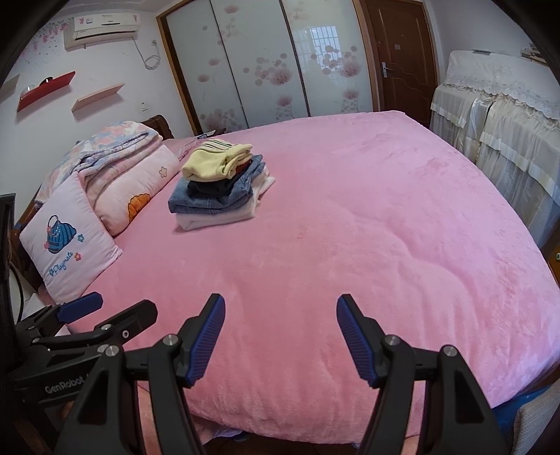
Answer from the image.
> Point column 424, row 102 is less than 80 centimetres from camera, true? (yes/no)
no
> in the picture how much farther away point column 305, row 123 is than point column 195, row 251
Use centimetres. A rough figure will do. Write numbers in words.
seventy-seven centimetres
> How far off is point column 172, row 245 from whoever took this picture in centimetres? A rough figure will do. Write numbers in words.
fifty-nine centimetres
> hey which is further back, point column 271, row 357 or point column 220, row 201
point column 220, row 201
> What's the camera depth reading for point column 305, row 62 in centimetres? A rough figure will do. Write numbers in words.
one hundred fifty-seven centimetres
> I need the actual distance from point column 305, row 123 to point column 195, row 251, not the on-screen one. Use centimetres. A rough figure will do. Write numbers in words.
one hundred twenty centimetres
